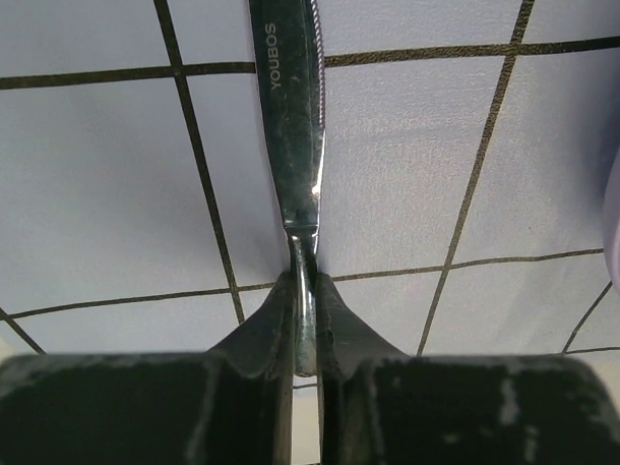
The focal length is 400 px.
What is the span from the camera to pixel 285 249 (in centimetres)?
13.8

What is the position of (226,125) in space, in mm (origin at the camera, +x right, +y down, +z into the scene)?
(-22, -28, 104)

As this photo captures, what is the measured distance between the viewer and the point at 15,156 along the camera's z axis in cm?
10.3

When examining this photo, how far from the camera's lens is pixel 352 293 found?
0.159 meters

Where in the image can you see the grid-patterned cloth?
[106, 192]

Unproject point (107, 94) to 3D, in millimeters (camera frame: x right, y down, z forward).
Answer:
(-49, -34, 95)

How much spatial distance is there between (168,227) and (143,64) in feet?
0.167

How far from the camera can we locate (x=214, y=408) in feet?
0.135

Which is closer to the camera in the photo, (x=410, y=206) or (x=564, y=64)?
(x=564, y=64)

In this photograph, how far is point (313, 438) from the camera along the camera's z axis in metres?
0.266

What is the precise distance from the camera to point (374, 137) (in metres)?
0.112

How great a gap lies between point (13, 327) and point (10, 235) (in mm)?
50

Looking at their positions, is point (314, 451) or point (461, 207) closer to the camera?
point (461, 207)

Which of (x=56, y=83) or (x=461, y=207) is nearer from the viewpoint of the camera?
(x=56, y=83)

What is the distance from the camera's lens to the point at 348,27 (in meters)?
0.091

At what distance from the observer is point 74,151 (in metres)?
0.104

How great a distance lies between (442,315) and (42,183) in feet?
0.524

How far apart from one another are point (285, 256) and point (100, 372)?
107 millimetres

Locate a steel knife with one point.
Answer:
(293,120)
